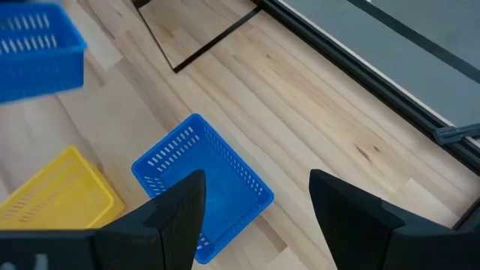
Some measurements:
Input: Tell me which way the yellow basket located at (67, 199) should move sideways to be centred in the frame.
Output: right
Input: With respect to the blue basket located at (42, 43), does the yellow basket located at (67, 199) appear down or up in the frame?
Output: down
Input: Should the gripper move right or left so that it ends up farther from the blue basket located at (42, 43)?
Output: right
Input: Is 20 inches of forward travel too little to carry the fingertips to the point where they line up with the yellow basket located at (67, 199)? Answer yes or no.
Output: No.
